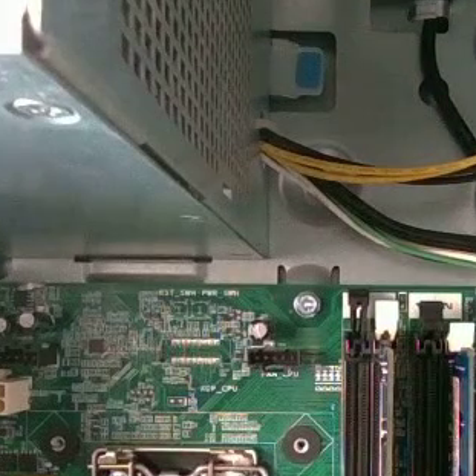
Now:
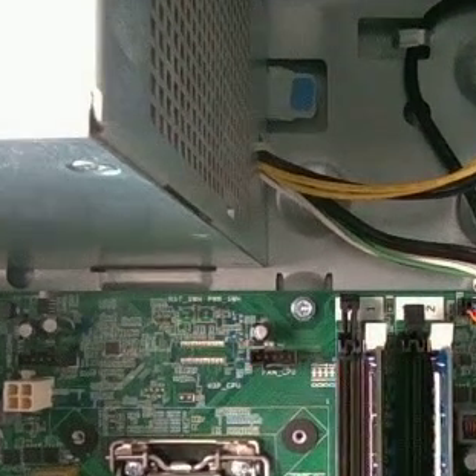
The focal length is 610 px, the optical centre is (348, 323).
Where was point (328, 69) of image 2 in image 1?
[337, 43]
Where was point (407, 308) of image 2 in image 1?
[423, 305]
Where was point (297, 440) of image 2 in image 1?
[299, 449]
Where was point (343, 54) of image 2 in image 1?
[354, 26]
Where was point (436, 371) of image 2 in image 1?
[455, 375]
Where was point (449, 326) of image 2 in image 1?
[469, 326]
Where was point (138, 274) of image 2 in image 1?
[126, 265]
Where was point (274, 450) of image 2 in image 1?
[273, 460]
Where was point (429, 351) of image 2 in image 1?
[446, 353]
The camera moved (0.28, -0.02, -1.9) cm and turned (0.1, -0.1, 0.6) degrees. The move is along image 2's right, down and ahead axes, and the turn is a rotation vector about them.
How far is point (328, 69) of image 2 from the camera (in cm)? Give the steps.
Same point in image 1: (337, 43)
Lens distortion: small
With the camera's turn undone = (337, 43) rotated by (-0.1, 0.1, -0.6) degrees = (335, 44)
Shift in y = 44 − 69 = -25 px
Pixels from centre = 44 − 323 = -279 px
Depth = (focal length × move down − pixels from centre × move ahead) / shift = (610 × (-0.02) − (-279) × (-1.9)) / (-25) = (-12.2 − 530.1) / (-25) = -542.3 / (-25) = 21.7 cm
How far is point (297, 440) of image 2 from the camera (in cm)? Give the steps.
Same point in image 1: (299, 449)
Lens distortion: small
With the camera's turn undone = (299, 449) rotated by (-0.1, 0.1, -0.6) degrees = (301, 451)
Shift in y = 451 − 440 = 11 px
Pixels from centre = 451 − 323 = 128 px
Depth = (focal length × move down − pixels from centre × move ahead) / shift = (610 × (-0.02) − 128 × (-1.9)) / 11 = (-12.2 − (-243.2)) / 11 = 231 / 11 = 21.0 cm
